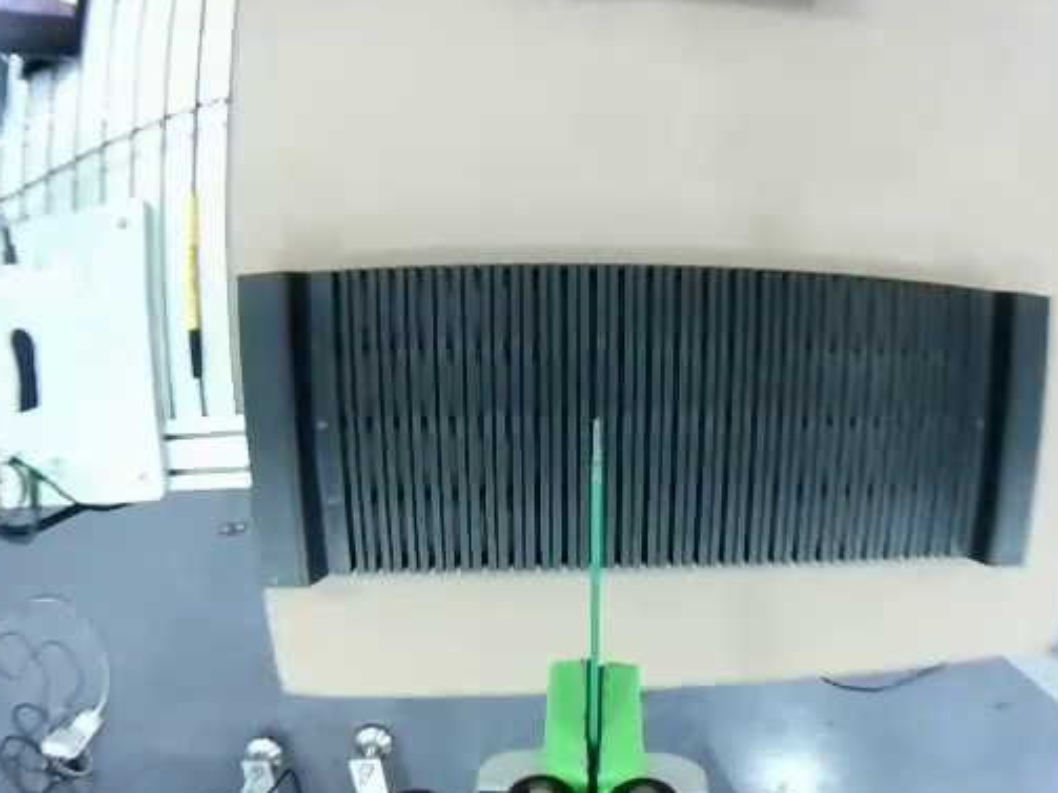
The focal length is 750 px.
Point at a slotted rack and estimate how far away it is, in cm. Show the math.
Pixel: (791, 421)
Opposite edges: (642, 266), (653, 567)
Apparent size = sqrt((653 - 642)^2 + (567 - 266)^2) = 301 px
True size: about 17.5 cm
Distance from the camera = focal length * true size / apparent size = 750 * 17.5 / 301 = 43.6 cm
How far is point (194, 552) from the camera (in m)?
1.362
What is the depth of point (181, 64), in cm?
47.7
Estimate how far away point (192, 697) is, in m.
1.441
